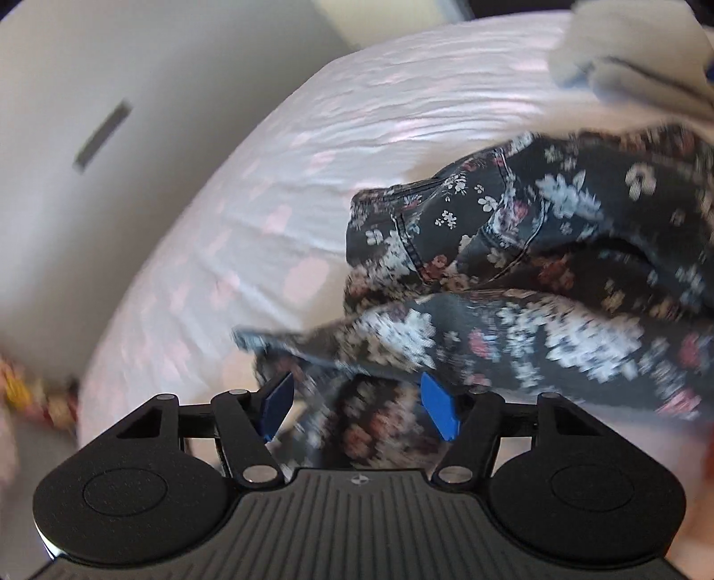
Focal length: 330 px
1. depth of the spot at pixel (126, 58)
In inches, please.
About 42.0 in
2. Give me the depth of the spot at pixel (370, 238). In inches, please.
About 12.5 in
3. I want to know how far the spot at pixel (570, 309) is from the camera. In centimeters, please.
About 15.1 cm
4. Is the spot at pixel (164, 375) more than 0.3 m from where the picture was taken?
Yes
